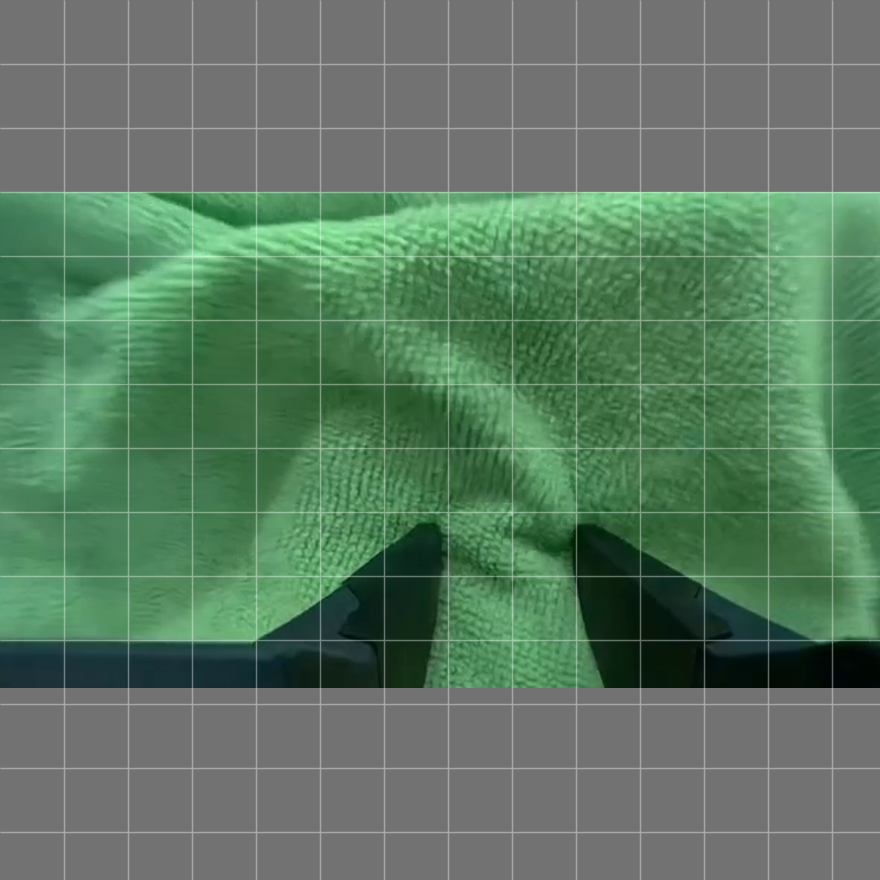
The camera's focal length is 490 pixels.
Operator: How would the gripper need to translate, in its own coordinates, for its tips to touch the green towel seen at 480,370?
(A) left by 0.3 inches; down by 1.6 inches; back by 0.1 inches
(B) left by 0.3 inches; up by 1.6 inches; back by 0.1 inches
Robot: (B)
